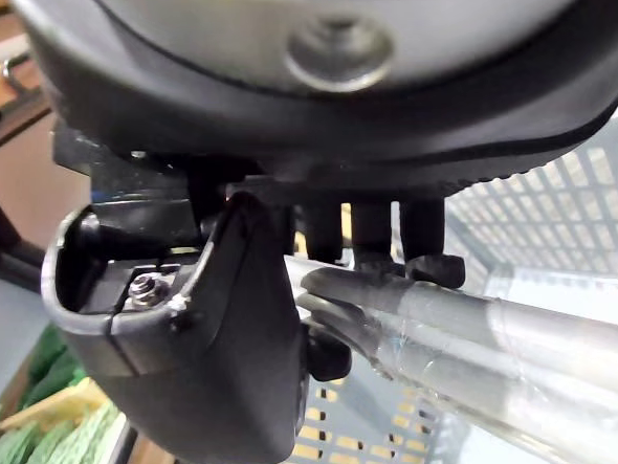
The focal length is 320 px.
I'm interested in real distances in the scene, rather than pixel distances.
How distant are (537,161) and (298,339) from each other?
0.068 meters

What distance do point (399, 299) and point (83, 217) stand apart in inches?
2.90

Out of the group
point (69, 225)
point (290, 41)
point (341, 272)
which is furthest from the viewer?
point (341, 272)

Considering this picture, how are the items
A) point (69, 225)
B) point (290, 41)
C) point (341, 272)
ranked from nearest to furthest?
point (290, 41), point (69, 225), point (341, 272)

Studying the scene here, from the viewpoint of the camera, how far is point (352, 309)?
0.304 feet

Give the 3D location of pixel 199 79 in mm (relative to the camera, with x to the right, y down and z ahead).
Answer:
(-16, -23, 48)

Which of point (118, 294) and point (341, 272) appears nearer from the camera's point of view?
point (118, 294)

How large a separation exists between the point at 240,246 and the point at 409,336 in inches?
1.89

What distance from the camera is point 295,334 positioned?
8.2 cm

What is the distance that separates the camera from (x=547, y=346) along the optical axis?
59mm

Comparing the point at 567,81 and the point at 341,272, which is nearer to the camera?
the point at 567,81

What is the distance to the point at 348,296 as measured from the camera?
89 millimetres

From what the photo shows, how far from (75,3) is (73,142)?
0.029 m

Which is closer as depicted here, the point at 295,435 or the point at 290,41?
the point at 290,41

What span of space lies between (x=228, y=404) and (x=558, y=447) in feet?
0.213

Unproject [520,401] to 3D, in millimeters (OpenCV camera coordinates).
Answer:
(43, 34, 63)

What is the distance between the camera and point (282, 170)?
6.2 centimetres

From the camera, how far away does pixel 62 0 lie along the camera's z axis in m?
0.044

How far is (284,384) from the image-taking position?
2.99 inches

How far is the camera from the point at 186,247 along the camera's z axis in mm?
64

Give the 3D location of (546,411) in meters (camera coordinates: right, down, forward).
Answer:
(0.046, 0.035, 0.060)

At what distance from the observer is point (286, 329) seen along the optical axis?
77 millimetres

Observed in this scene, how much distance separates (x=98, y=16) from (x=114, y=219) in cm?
3.4
